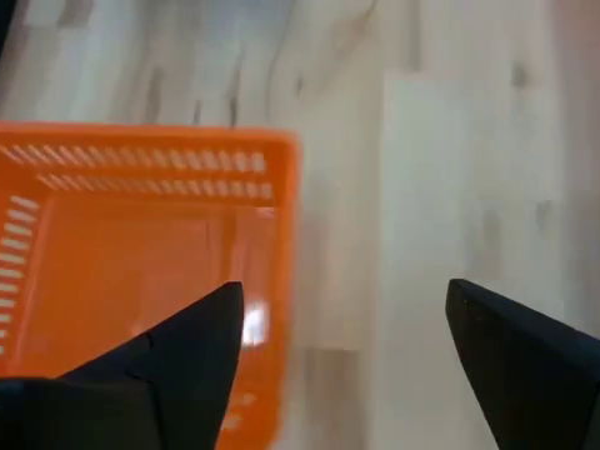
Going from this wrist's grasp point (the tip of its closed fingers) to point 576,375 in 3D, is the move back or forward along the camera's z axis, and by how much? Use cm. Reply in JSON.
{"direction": "back", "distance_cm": 4.9}

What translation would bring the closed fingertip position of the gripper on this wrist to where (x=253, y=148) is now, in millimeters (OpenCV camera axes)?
(-31, -51, 53)

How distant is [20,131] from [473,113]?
0.704 ft

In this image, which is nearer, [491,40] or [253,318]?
[253,318]

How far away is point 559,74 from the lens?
218 mm

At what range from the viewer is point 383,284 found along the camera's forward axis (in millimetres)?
196

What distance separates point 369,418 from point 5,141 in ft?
0.65

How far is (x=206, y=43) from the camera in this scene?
0.24 m

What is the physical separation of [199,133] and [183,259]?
0.240 ft

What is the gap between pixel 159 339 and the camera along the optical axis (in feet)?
0.24

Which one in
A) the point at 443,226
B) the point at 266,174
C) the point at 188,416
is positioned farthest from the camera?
the point at 443,226

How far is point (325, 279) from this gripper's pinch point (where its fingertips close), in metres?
0.09

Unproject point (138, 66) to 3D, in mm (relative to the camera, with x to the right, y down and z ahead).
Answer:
(-96, -94, 241)

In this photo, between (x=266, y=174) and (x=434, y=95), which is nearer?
(x=266, y=174)

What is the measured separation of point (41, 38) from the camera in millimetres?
253

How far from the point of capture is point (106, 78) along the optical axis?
9.48 inches

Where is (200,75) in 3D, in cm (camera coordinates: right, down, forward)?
(-5.7, -8.7, 23.6)

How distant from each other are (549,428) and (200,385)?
0.06 meters

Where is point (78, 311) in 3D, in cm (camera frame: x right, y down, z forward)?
(-11.0, 4.3, 20.2)

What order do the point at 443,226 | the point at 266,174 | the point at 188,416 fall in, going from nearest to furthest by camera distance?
1. the point at 188,416
2. the point at 266,174
3. the point at 443,226

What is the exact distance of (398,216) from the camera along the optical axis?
0.670ft

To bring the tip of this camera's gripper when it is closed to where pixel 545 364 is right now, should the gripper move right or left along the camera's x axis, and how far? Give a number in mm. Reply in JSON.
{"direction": "right", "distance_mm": 30}

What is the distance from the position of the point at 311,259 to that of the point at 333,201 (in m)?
0.03

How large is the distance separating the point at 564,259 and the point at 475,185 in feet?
0.18

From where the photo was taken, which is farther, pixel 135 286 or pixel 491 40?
pixel 491 40

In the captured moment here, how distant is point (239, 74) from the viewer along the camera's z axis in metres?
0.23

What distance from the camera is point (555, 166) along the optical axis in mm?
205
